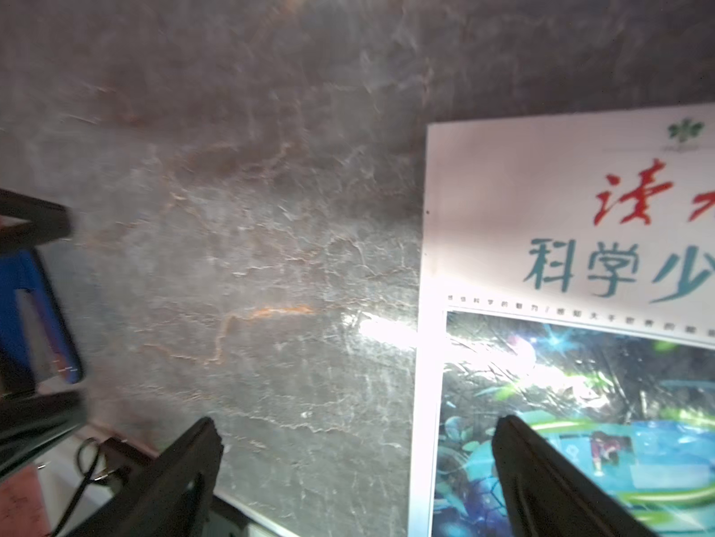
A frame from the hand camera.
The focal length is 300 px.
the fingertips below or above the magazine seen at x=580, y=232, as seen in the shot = below
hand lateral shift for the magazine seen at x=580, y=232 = 9.8 centimetres right
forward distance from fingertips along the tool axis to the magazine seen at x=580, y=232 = 6.2 centimetres
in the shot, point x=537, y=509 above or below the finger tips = below
